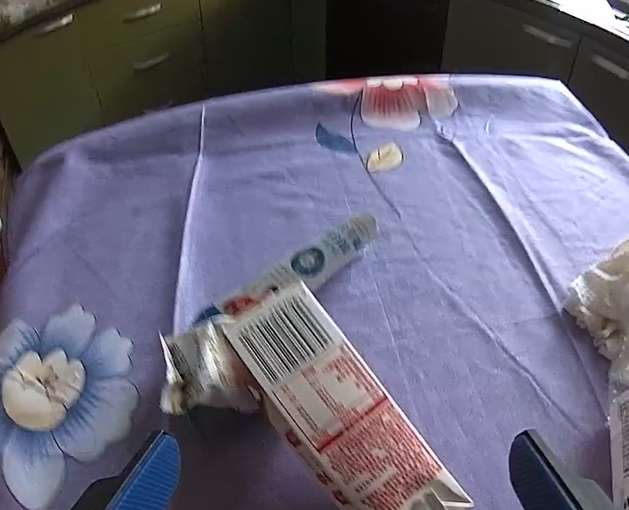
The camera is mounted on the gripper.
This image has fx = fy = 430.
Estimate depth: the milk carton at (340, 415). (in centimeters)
about 14.3 centimeters
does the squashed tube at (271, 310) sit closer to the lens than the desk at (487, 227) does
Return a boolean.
true
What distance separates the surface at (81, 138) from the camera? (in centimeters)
about 39.2 centimeters
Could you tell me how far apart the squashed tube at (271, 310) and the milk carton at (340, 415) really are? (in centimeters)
about 4.6 centimeters
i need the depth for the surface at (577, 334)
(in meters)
about 0.238 meters
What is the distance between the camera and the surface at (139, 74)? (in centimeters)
about 151.9 centimeters
